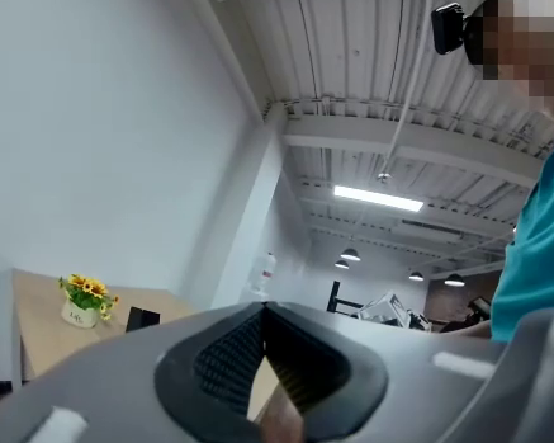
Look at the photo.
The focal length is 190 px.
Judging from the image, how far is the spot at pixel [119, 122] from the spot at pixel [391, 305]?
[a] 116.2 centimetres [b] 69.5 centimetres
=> [a] 116.2 centimetres
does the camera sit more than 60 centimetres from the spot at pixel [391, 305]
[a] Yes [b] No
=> [b] No
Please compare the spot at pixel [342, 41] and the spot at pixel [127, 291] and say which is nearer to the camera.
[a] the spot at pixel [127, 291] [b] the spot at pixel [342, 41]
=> [a] the spot at pixel [127, 291]
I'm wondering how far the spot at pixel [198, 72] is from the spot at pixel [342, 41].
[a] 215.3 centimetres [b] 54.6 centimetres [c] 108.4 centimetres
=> [c] 108.4 centimetres
